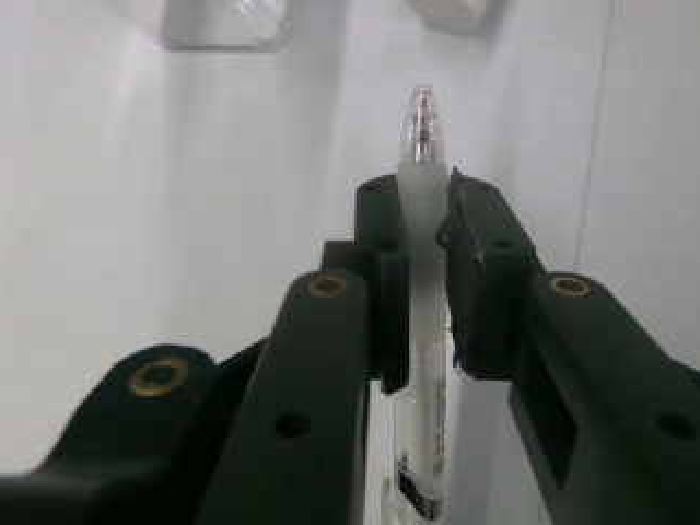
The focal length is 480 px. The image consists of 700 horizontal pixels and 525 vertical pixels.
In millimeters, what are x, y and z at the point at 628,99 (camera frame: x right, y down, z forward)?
(86, -50, 139)

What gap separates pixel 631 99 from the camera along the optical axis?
5.47 inches

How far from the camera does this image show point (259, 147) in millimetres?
183

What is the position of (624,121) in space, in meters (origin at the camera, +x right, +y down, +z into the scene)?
(0.085, -0.044, 0.139)

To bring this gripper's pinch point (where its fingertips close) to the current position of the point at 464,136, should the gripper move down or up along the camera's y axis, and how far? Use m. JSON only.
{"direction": "up", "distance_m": 0.037}

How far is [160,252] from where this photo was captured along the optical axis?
0.195 meters

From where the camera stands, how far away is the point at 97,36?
21.6 cm

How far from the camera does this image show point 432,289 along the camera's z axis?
0.102m

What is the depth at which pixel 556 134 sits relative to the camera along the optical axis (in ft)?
0.479

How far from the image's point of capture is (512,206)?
149mm

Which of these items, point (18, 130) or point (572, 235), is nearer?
point (572, 235)

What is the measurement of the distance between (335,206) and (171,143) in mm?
77

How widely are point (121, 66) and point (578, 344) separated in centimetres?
21.8

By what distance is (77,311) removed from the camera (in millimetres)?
207

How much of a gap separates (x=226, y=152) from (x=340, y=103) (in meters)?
0.049

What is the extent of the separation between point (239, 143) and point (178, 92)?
38mm

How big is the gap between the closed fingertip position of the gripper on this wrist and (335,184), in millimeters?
71

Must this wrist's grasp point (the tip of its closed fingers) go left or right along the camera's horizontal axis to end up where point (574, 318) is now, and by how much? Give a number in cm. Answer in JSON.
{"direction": "right", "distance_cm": 1.9}

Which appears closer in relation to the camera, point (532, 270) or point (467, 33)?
point (532, 270)

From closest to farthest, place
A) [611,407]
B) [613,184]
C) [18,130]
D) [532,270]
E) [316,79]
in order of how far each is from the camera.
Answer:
[611,407] < [532,270] < [613,184] < [316,79] < [18,130]

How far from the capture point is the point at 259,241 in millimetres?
180

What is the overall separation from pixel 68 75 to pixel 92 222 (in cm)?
6.9

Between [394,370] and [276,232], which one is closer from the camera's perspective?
[394,370]

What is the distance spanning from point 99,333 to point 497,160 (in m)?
0.170

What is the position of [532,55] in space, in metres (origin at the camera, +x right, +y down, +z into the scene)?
(0.060, -0.068, 0.150)

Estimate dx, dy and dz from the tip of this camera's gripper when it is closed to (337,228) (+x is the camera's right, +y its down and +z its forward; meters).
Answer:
(-0.018, -0.007, 0.062)

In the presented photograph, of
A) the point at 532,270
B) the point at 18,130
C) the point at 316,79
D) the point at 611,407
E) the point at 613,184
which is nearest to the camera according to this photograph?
the point at 611,407
